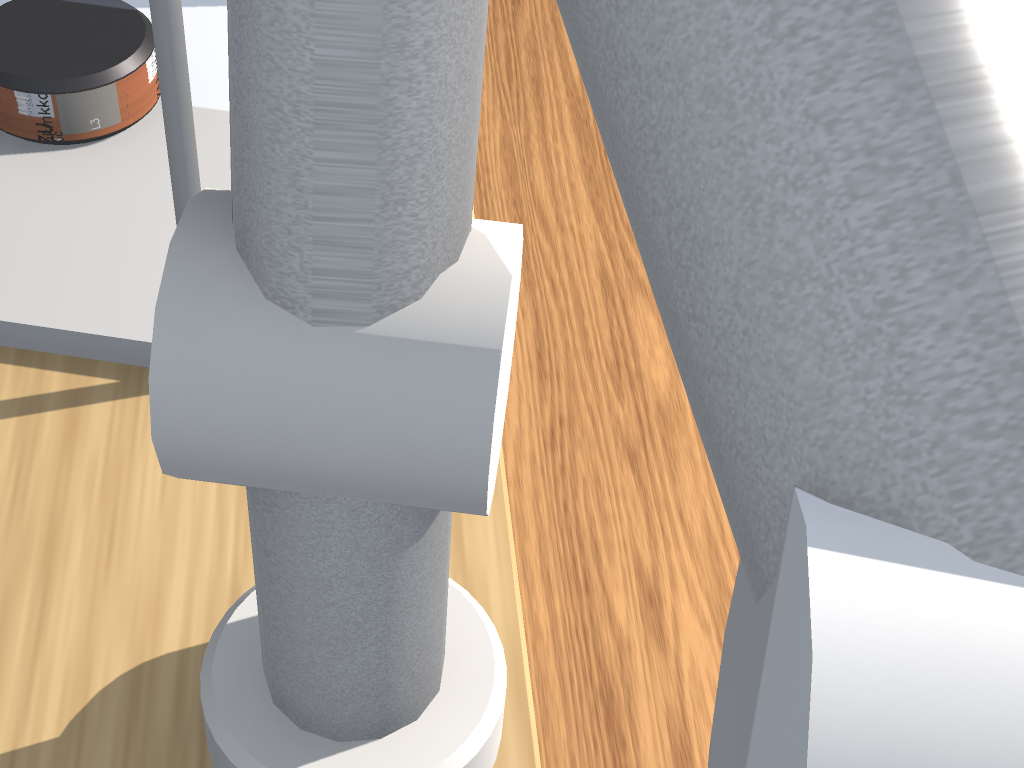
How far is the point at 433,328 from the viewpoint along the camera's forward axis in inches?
13.24

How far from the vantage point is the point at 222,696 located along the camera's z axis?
1.495ft

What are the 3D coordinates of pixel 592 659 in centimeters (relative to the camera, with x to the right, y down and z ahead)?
(7.2, 24.6, 133.0)

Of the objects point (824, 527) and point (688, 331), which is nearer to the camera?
point (824, 527)

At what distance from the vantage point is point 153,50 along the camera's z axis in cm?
68.9

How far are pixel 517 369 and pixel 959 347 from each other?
1.436m

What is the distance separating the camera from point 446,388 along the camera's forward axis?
0.336 m

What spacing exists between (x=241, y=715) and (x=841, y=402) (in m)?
0.331

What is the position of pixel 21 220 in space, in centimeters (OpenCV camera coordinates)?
(-21.2, -7.1, 64.3)

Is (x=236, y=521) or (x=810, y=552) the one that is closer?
(x=810, y=552)

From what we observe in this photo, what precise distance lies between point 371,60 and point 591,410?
4.128 feet

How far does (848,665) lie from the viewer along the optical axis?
0.140 m

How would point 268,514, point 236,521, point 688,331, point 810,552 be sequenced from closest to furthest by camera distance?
point 810,552, point 688,331, point 268,514, point 236,521

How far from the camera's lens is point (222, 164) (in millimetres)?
680

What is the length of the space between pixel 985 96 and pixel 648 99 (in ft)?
0.124

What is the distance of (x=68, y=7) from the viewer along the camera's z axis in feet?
2.300

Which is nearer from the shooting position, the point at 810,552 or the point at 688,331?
the point at 810,552

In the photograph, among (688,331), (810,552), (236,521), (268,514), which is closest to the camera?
(810,552)

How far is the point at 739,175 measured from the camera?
16.5 cm

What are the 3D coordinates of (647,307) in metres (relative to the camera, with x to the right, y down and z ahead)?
(0.152, -0.086, 1.673)

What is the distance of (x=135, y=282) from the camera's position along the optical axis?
61.9 centimetres

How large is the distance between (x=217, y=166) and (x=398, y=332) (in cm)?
37.0
